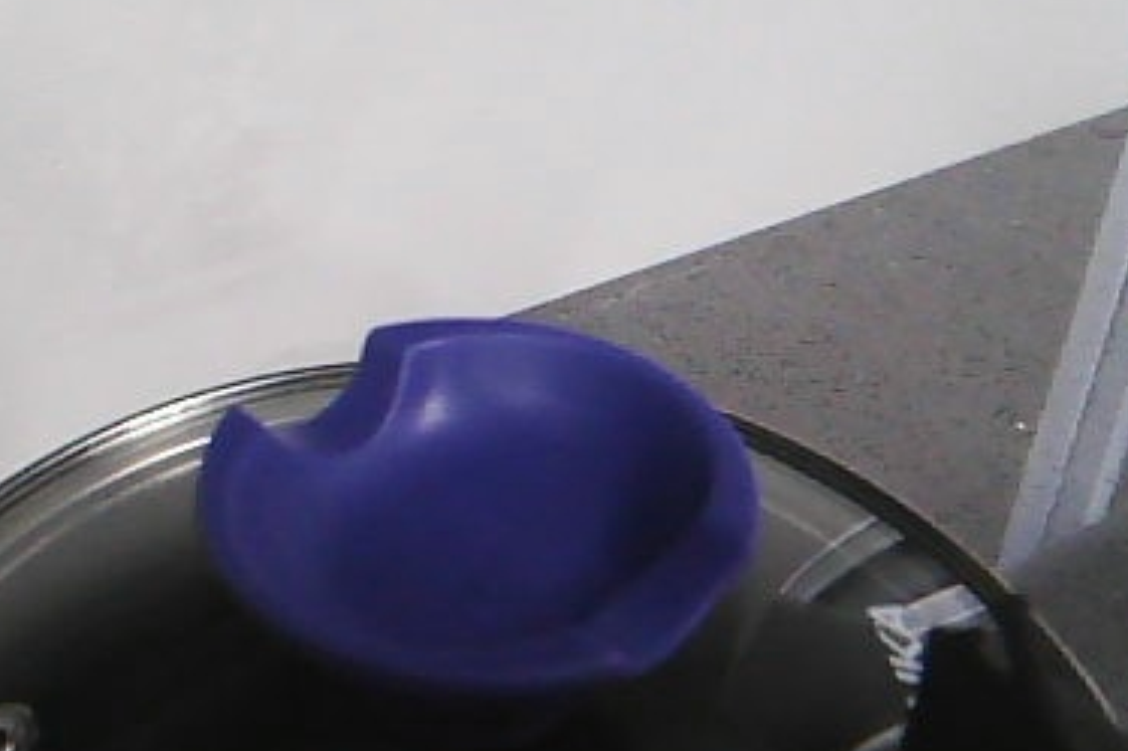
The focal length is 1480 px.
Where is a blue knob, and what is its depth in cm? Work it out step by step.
Location: (481, 517)
Edge pixels: (197, 509), (761, 509)
Span in pixels = 761 - 197 = 564 px
Physical span ≈ 6.1 cm
Depth = focal length × physical span / span in pixels = 1480 × 6.1 / 564 = 16.0 cm
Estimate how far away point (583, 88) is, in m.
0.53
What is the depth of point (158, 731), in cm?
20.7
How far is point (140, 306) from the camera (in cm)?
46.4
